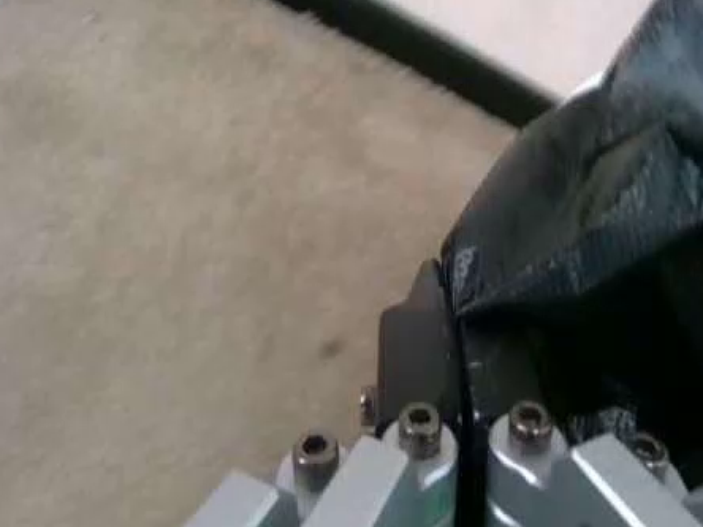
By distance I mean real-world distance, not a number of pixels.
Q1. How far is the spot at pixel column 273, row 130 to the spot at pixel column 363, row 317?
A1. 172mm

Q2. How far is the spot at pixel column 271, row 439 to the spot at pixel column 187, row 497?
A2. 65mm

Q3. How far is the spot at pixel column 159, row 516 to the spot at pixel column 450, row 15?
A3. 457mm

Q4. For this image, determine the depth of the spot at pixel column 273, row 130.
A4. 521mm

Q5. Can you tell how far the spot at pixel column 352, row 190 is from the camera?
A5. 516mm

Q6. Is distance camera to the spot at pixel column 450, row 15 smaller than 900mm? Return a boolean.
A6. true

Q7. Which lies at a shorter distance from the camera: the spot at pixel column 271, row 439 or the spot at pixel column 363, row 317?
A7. the spot at pixel column 271, row 439

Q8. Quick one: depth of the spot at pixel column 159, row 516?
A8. 349mm

